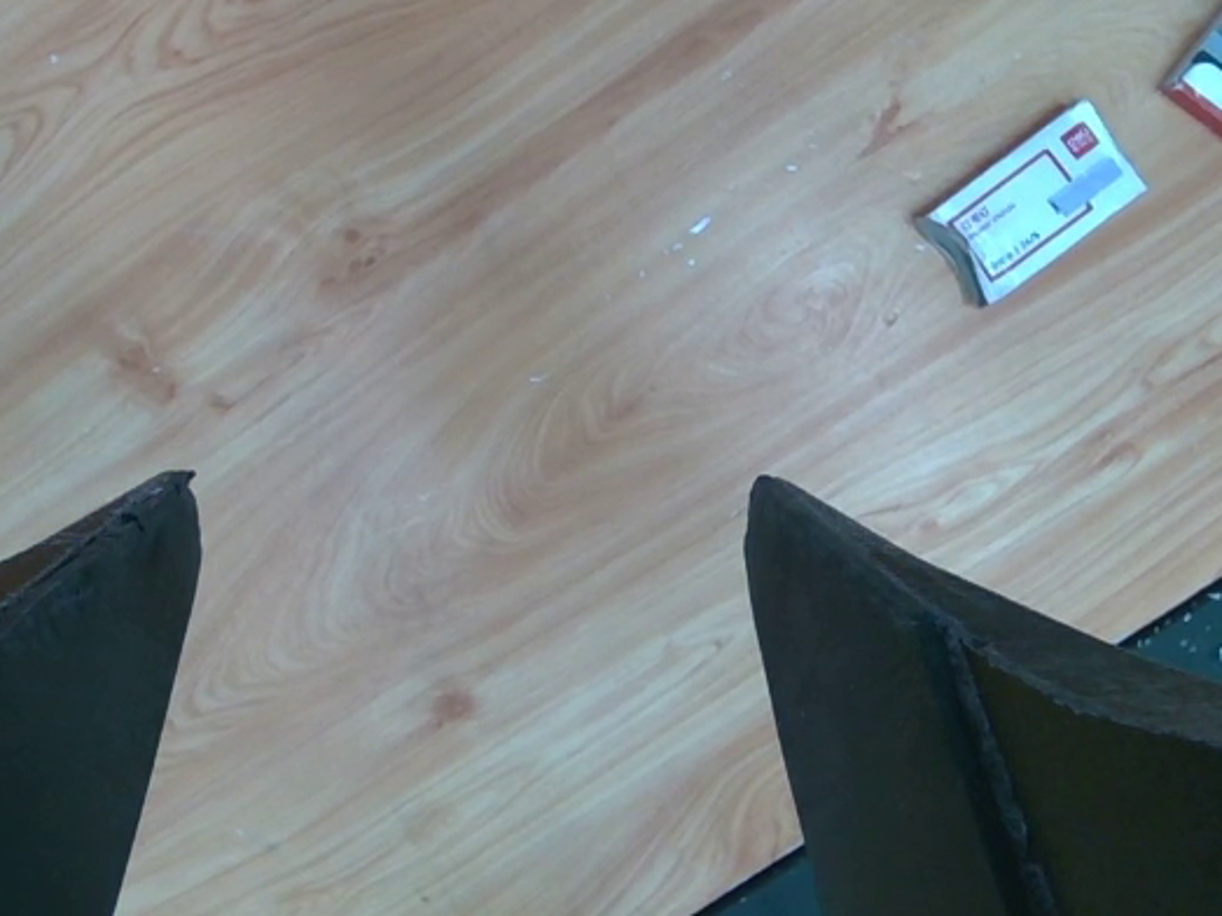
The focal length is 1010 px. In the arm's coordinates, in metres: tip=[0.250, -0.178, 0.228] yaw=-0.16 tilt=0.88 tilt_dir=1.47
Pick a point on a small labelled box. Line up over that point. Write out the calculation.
Small labelled box: at (1061, 183)
Spot straight below the gripper: (507, 415)
Offset right in the picture ≈ 0.191 m
Offset up in the picture ≈ 0.085 m
Picture right, in the arm's axes = (cos(yaw), sin(yaw)) = (cos(-0.16), sin(-0.16)) = (0.987, -0.159)
Picture up, in the arm's axes = (-sin(yaw), cos(yaw)) = (0.159, 0.987)
Move = offset right × picture right + offset up × picture up = 0.191 × (0.987, -0.159) + 0.085 × (0.159, 0.987) = (0.202, 0.054) m
New position = tip + move = (0.250, -0.178) + (0.202, 0.054) = (0.452, -0.124) m
Distance to move = √(0.202² + 0.054²) = 0.209 m
Already lined up (within 0.02 m)? 0.209 ≥ 0.02, so no
